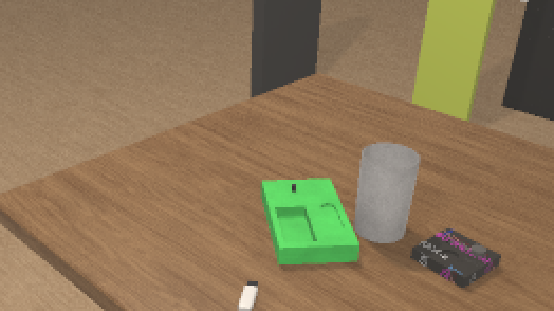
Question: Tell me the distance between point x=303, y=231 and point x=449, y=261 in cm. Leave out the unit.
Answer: 17.2

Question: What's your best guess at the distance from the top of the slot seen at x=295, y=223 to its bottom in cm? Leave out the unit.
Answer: 1.2

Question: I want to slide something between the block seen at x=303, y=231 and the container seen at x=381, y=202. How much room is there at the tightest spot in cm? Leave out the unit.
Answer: 1.3

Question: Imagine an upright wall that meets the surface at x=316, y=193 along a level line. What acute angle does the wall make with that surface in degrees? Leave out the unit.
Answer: 89

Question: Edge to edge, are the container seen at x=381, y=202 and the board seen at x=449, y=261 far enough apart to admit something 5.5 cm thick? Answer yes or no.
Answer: No

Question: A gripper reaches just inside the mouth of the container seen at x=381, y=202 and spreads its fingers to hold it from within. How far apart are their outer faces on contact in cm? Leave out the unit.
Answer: 6.4

